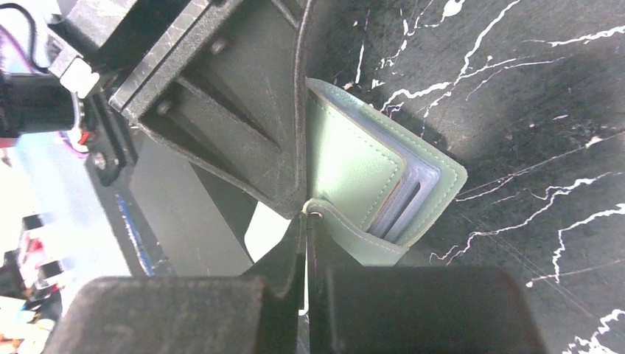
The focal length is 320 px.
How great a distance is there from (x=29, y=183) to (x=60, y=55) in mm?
768

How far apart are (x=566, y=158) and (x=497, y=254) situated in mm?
46

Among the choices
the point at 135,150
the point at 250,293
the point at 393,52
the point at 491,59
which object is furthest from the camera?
the point at 135,150

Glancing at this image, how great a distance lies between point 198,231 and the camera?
0.23 metres

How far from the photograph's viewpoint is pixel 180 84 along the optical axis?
108 millimetres

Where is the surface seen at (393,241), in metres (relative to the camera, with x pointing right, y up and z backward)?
(0.036, -0.027, -0.142)

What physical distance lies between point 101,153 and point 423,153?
37.1cm

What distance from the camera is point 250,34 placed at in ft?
0.35

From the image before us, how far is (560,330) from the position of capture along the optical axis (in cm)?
12.5

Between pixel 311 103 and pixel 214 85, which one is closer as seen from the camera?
pixel 214 85

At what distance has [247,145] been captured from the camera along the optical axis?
12.7cm

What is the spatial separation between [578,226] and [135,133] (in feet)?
1.12

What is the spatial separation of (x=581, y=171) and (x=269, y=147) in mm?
113

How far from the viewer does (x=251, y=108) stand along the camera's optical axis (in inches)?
4.71

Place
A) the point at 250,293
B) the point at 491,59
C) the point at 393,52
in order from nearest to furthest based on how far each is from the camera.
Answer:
1. the point at 250,293
2. the point at 491,59
3. the point at 393,52

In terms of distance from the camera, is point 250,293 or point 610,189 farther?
point 610,189

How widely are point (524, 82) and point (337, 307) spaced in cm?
11.6

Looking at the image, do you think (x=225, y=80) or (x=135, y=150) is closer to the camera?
(x=225, y=80)

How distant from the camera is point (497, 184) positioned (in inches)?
4.97

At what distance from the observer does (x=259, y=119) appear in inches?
4.81

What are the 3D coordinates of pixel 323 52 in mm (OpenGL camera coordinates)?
(5, 64, -160)

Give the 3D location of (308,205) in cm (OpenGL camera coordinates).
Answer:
(-0.2, -1.1, -14.3)

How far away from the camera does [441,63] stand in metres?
0.13
